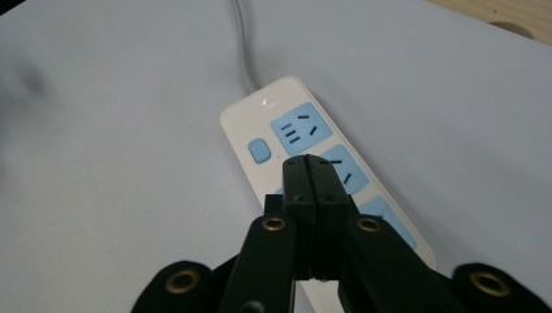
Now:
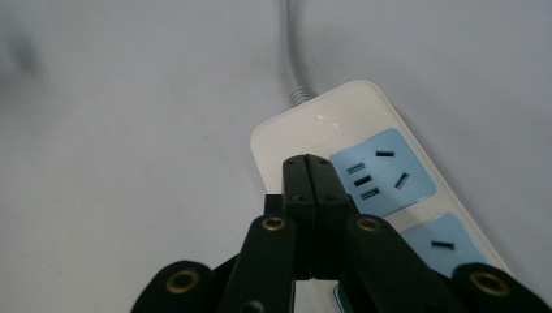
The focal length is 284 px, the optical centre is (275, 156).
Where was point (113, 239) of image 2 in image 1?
[124, 203]
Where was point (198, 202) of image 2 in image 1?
[186, 169]
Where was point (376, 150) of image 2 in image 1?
[298, 115]
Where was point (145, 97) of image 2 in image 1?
[140, 103]
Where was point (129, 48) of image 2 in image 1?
[123, 70]
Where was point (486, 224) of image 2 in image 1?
[371, 157]
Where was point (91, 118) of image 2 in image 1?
[97, 122]
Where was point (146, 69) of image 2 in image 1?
[139, 84]
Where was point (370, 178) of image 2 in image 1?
[295, 131]
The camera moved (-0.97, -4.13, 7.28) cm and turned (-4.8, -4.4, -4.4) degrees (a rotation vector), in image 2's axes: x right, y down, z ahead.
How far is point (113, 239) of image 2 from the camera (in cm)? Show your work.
In image 1: (124, 203)
Lens distortion: small
Without the rotation = (124, 203) rotated by (4.8, 4.4, 4.4) degrees = (150, 167)
Disparity in y = 167 − 239 = -72 px
Pixels from centre = 167 − 156 = 11 px
Depth = (focal length × move down − pixels from centre × move ahead) / disparity = (284 × (-4.13) − 11 × 7.28) / (-72) = (-1172.92 − 80.08) / (-72) = -1253 / (-72) = 17.4 cm
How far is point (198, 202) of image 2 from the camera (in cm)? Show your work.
In image 1: (186, 169)
Lens distortion: small
Without the rotation = (186, 169) rotated by (4.8, 4.4, 4.4) degrees = (210, 139)
Disparity in y = 139 − 202 = -63 px
Pixels from centre = 139 − 156 = -17 px
Depth = (focal length × move down − pixels from centre × move ahead) / disparity = (284 × (-4.13) − (-17) × 7.28) / (-63) = (-1172.92 − (-123.76)) / (-63) = -1049.16 / (-63) = 16.7 cm
